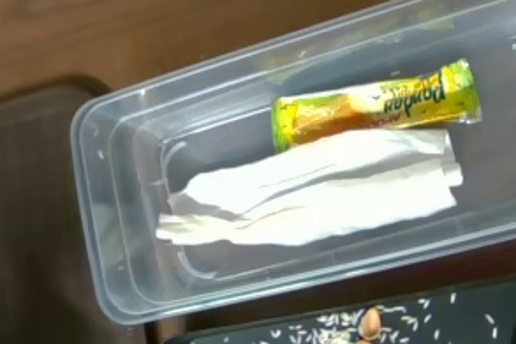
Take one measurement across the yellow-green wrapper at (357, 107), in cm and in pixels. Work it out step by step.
True size ≈ 13.1 cm
Edge pixels: (272, 121), (475, 89)
Size in pixels = sqrt((475 - 272)^2 + (121 - 89)^2) = 206 px
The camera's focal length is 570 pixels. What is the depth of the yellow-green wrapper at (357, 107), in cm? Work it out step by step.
Distance from the camera = focal length * true size / size in pixels = 570 * 13.1 / 206 = 36.2 cm
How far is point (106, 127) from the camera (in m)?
0.363
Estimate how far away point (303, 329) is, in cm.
38.3
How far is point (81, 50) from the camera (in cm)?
46.8
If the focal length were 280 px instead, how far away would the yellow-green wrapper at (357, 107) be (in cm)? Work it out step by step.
Distance from the camera = focal length * true size / size in pixels = 280 * 13.1 / 206 = 17.8 cm
